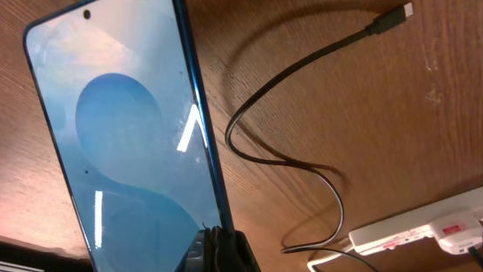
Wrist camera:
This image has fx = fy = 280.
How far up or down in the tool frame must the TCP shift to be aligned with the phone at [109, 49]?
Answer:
0.059 meters up.
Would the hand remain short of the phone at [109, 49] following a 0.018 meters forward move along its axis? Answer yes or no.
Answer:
Yes.
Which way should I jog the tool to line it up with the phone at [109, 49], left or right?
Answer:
Left.
